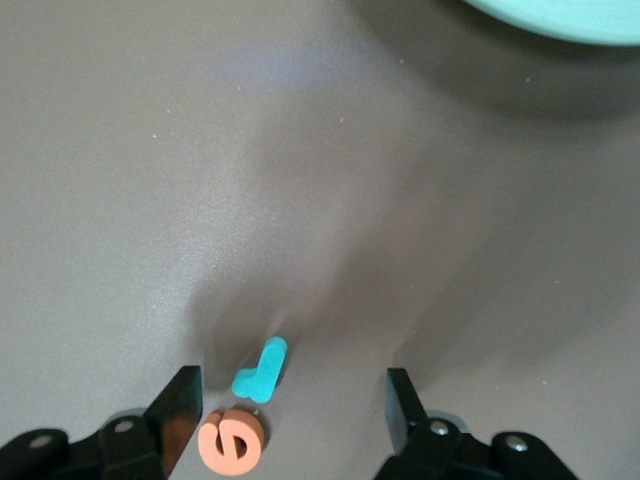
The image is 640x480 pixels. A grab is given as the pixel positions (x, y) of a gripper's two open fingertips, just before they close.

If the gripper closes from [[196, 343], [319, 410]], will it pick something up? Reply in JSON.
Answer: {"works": true}

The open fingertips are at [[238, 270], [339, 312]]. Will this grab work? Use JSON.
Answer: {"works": false, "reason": "misses"}

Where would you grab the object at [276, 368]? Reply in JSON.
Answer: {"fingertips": [[215, 350], [305, 380]]}

